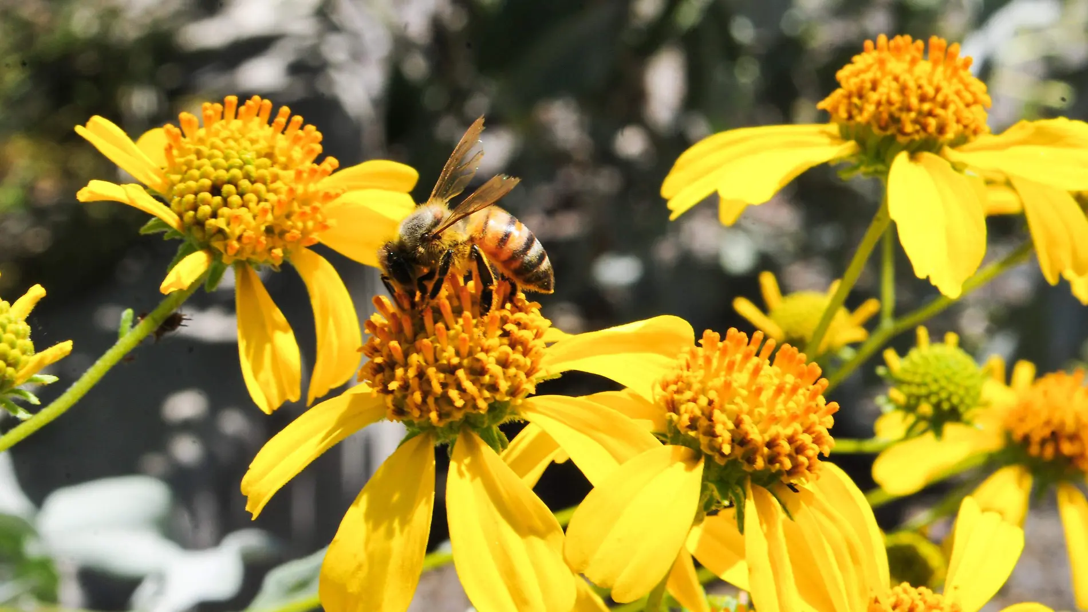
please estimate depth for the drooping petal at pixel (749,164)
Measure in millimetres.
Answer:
110 mm
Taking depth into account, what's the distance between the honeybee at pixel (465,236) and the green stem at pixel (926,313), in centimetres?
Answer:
4.3 cm
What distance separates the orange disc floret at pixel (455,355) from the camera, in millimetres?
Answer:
96 mm
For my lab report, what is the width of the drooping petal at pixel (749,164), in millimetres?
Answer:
6 mm
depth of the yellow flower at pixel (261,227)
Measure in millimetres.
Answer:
105 mm
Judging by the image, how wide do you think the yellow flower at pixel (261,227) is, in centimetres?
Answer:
2.6 cm
